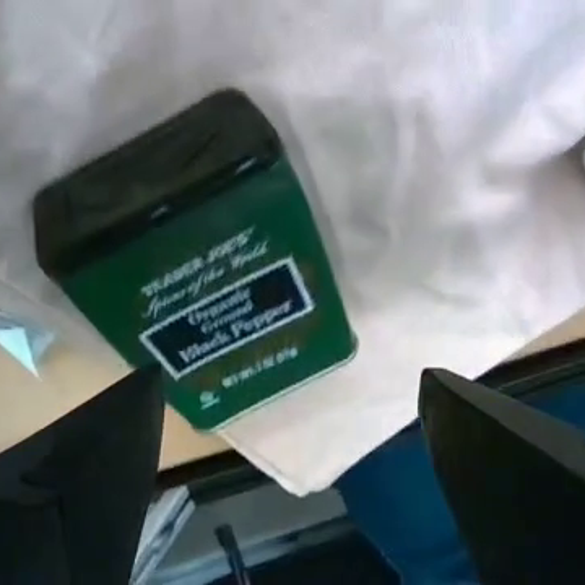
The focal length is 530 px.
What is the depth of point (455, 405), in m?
0.09
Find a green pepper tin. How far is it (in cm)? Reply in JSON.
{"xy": [181, 246], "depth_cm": 12.0}
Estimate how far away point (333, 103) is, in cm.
12.7
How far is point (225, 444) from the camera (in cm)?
22.4
